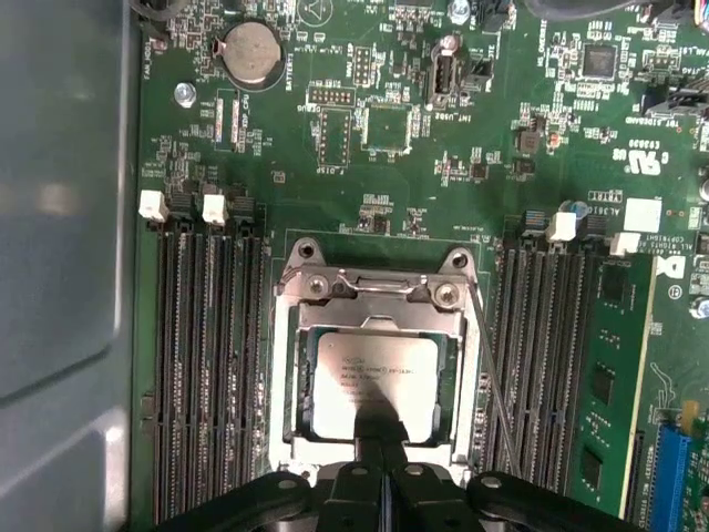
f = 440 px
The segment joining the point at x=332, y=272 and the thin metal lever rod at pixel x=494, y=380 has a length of 7 centimeters.
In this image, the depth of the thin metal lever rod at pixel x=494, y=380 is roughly 17 centimeters.
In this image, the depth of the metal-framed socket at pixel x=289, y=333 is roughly 16 centimeters.
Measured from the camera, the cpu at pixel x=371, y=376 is 16 centimeters away.
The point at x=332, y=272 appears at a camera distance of 16 centimeters.
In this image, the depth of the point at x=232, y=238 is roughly 16 centimeters.
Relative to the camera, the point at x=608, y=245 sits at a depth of 15 centimeters.
